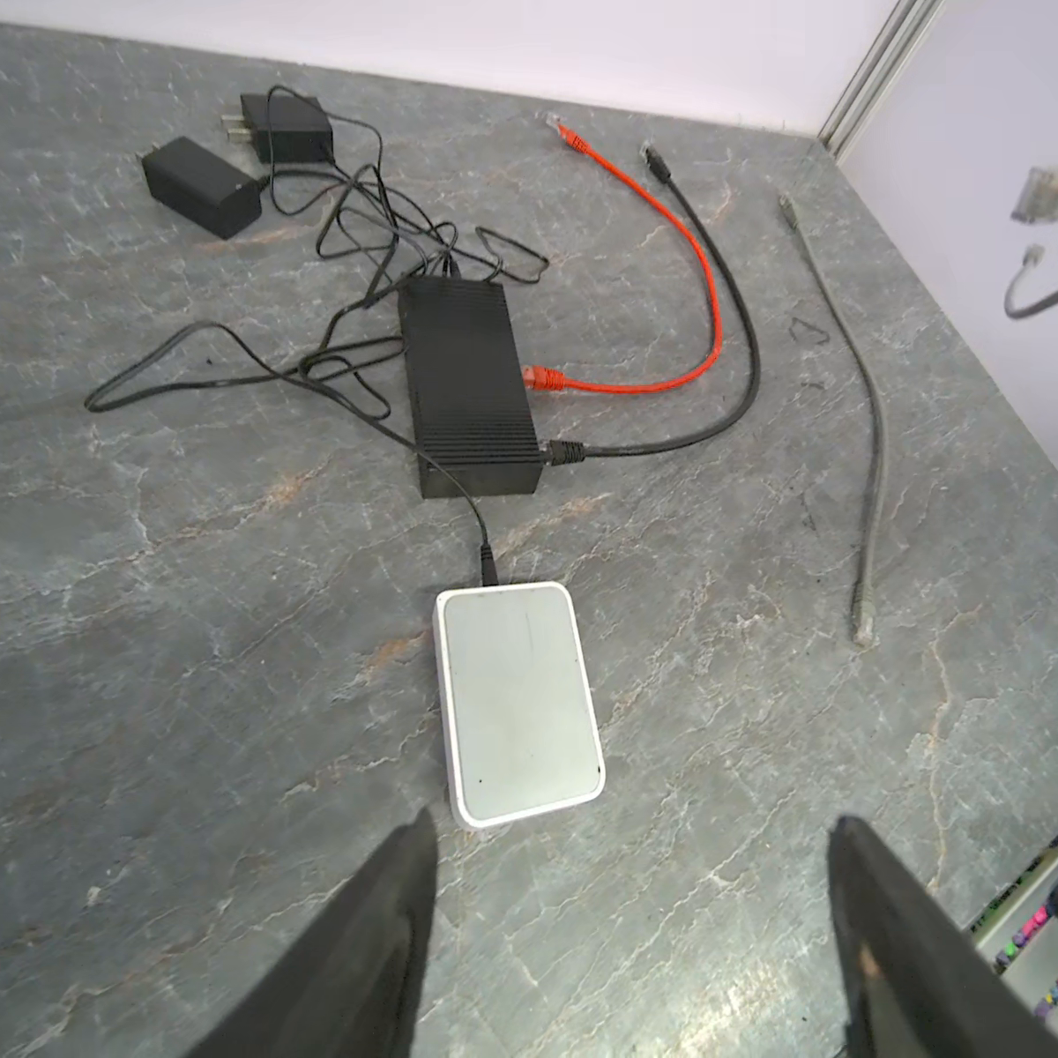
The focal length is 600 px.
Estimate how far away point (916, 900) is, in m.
0.074
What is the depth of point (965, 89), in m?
0.680
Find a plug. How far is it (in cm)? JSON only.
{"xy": [281, 126], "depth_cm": 40.1}
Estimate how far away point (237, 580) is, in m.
0.287
